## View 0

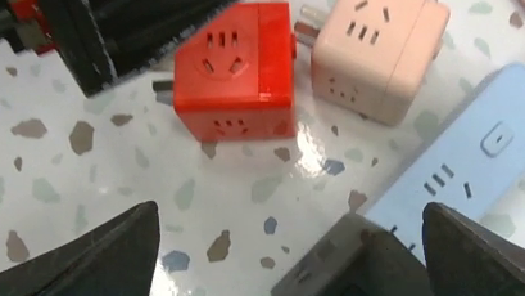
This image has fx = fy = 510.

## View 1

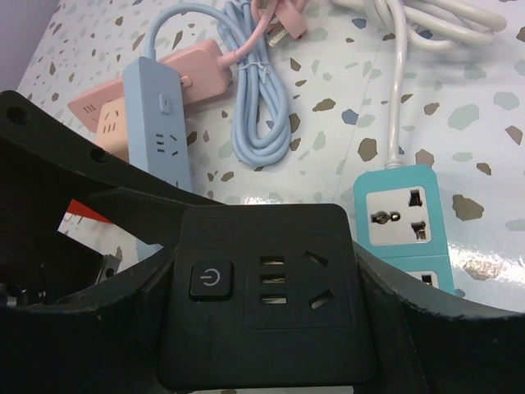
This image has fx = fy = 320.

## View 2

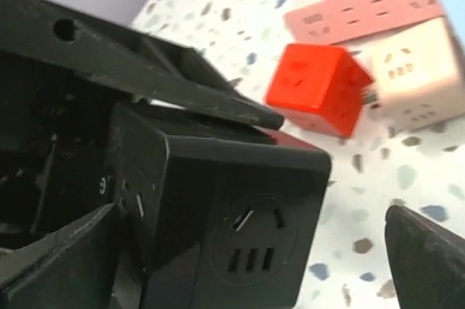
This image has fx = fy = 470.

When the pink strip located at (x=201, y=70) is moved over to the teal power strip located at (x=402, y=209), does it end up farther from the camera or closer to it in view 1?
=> closer
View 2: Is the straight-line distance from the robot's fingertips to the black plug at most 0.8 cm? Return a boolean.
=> false
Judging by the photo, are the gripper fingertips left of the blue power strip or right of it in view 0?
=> left
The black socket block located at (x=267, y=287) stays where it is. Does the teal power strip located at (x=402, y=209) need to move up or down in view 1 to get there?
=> down
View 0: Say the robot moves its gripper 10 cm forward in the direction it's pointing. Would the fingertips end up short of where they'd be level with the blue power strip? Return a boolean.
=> false
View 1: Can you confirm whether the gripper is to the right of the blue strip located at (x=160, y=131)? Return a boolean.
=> true
